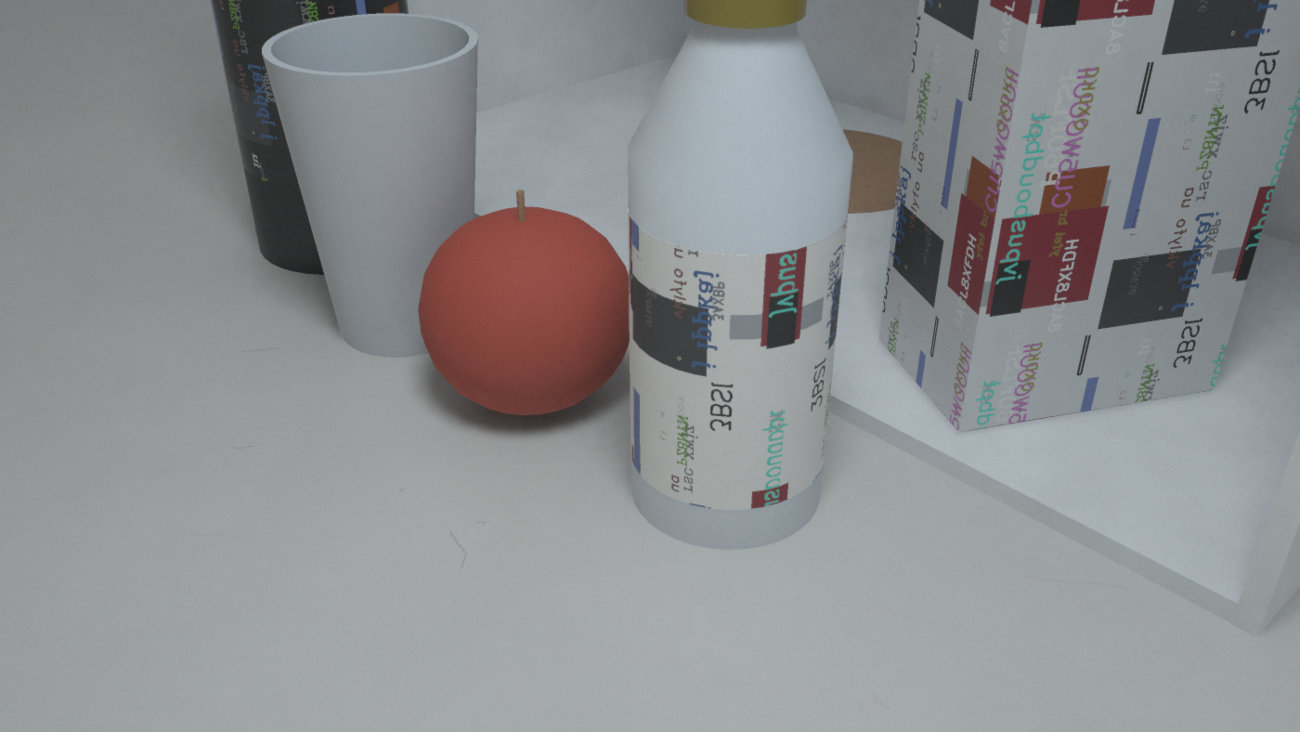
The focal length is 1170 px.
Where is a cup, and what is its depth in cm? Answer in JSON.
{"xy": [379, 158], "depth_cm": 38.7}
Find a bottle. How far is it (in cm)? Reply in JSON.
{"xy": [734, 280], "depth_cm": 29.7}
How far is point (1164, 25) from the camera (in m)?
0.32
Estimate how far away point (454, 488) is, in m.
0.37
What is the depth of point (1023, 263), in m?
0.35
